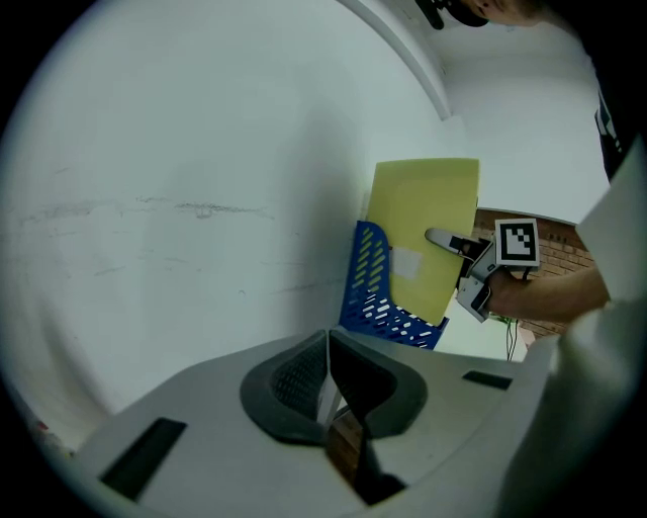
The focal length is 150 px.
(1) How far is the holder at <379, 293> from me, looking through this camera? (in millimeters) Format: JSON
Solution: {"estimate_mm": 325}
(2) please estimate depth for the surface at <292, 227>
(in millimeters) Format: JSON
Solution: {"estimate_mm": 291}
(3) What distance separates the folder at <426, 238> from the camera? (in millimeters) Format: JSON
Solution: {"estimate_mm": 260}
